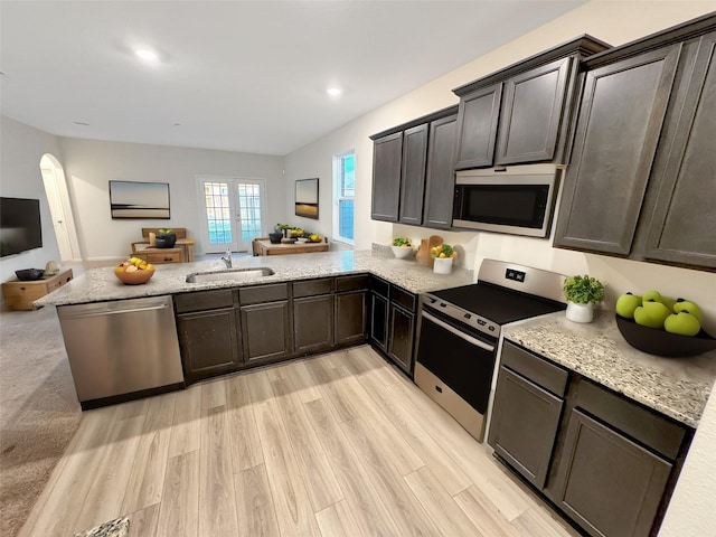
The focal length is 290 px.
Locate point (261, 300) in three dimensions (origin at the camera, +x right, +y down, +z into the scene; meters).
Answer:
(-0.81, 0.27, 2.45)

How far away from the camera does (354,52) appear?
230 cm

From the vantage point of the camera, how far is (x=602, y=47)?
1.48m

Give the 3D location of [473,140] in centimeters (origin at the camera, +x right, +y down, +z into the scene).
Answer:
(79, -87, 198)

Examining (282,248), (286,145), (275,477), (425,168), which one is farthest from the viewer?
(286,145)

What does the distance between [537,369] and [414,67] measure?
2548 mm

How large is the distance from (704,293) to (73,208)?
9.09 m

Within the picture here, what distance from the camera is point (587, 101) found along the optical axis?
144 cm

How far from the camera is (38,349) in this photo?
2.94 m

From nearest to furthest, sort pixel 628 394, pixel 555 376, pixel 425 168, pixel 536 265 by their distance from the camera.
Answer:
pixel 628 394, pixel 555 376, pixel 536 265, pixel 425 168

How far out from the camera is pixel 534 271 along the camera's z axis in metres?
2.00

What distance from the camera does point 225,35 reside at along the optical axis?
2.11 meters

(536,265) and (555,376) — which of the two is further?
(536,265)

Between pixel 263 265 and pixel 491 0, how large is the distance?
2539 mm

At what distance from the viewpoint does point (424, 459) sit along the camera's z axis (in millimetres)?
1778

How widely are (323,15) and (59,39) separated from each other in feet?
6.70

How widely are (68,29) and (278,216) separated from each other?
19.8 feet

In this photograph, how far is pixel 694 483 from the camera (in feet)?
2.67

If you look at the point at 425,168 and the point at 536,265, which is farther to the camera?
the point at 425,168

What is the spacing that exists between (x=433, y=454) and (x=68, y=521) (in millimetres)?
1904

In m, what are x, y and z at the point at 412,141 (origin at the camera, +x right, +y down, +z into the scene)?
(0.49, -1.14, 2.62)

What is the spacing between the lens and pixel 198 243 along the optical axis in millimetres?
7316

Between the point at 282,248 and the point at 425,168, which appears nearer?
the point at 425,168
